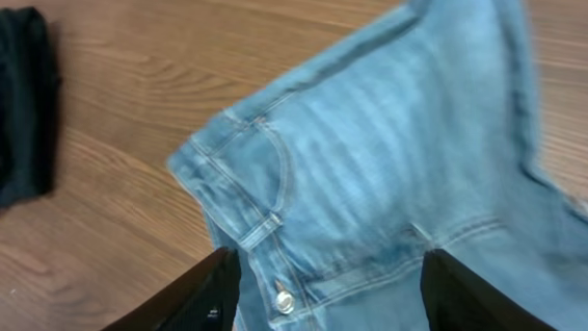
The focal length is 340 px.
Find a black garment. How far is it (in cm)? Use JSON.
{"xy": [28, 71], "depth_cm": 42.3}
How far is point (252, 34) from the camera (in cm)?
38.8
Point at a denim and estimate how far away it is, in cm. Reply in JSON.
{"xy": [364, 168], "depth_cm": 31.7}
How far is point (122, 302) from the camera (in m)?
0.363
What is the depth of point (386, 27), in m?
0.328
